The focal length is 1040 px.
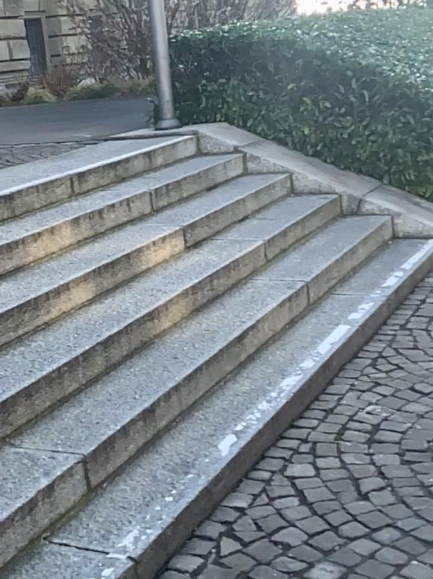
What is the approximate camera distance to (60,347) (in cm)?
407

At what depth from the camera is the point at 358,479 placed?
361cm

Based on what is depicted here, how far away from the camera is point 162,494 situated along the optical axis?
3.38 meters

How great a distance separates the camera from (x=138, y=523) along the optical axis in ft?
10.4

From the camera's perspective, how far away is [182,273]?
4.84m

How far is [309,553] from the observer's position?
125 inches

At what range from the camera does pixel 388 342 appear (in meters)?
4.95

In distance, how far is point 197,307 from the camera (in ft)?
16.0
